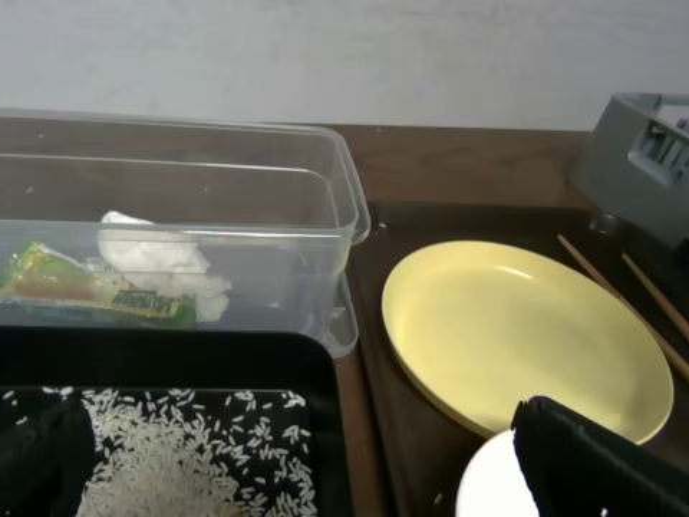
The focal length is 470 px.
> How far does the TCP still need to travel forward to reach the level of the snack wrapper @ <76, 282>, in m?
0.148 m along the approach axis.
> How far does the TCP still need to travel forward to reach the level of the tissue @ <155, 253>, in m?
0.146 m along the approach axis.
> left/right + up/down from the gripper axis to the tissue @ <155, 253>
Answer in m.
Shift 0.075 m left and 0.031 m down.
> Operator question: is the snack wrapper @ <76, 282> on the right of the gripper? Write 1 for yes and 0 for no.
0
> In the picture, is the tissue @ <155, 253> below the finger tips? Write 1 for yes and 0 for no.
0.
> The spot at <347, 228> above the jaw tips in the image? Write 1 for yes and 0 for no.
1.
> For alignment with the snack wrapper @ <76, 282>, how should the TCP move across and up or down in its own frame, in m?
Shift 0.121 m left and 0.049 m down.
